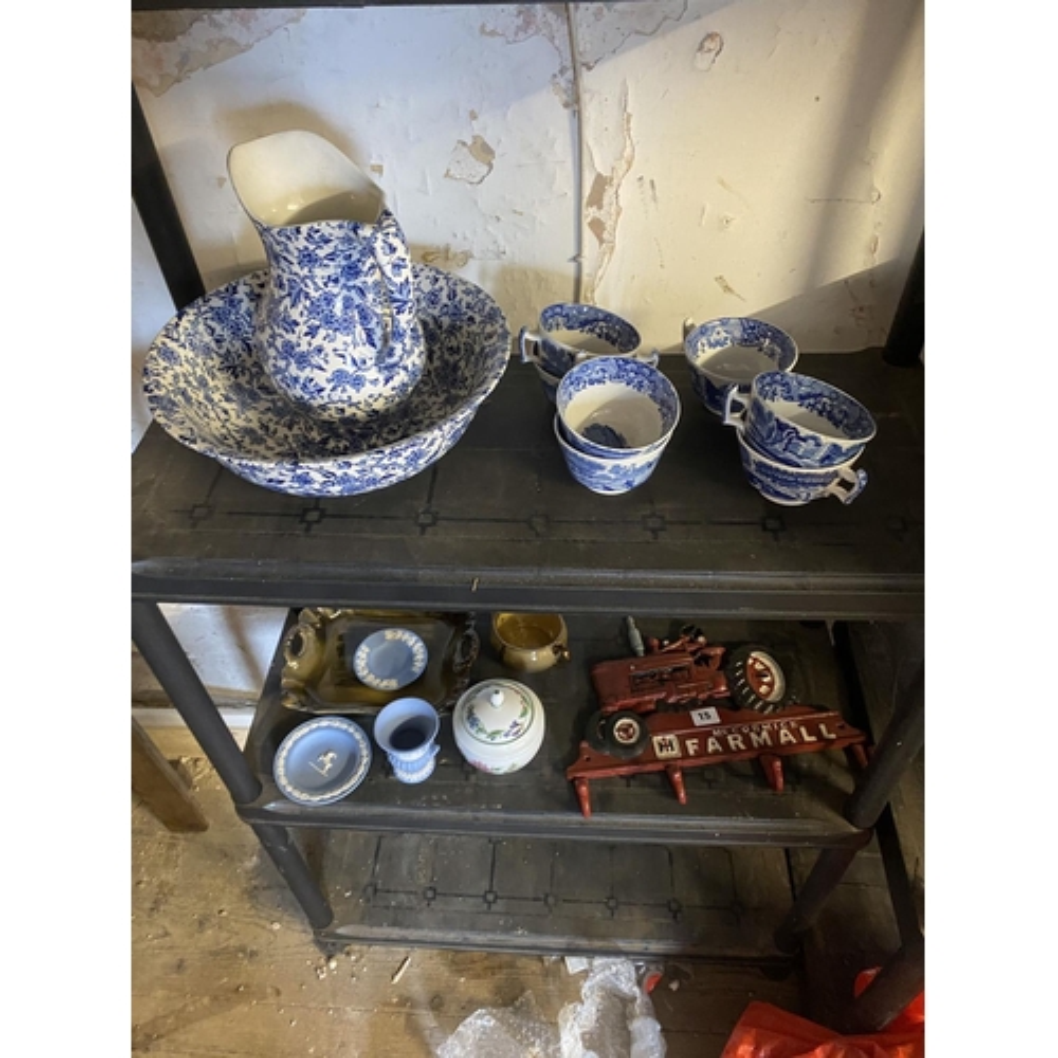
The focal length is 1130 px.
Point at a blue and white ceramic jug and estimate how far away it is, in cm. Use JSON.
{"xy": [329, 280], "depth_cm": 87.1}
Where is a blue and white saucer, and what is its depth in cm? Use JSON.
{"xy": [322, 760], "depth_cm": 120.2}
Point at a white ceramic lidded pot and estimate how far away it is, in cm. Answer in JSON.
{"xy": [498, 726], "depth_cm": 114.3}
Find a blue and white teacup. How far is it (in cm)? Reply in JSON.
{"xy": [800, 420], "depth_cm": 97.7}
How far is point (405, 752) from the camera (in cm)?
114.5
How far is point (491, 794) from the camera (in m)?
1.165
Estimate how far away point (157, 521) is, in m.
0.959
